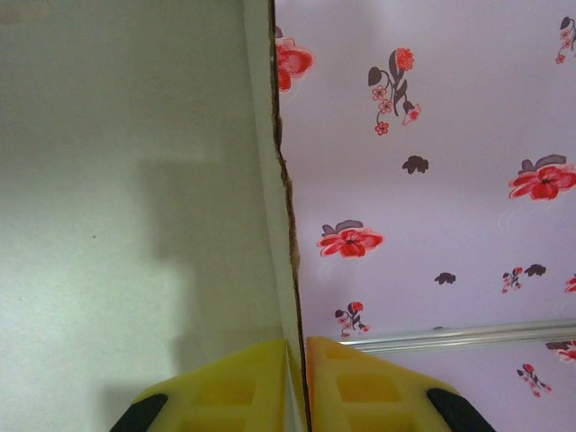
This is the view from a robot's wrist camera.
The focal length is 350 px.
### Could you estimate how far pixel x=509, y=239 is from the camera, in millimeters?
633

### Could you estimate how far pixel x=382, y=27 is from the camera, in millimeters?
448

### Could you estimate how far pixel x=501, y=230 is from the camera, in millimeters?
621

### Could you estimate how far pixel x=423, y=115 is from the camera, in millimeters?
509

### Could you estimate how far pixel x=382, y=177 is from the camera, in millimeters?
565

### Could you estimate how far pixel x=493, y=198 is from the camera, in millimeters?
585

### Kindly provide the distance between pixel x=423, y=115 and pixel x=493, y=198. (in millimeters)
203

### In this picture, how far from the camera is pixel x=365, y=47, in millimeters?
460

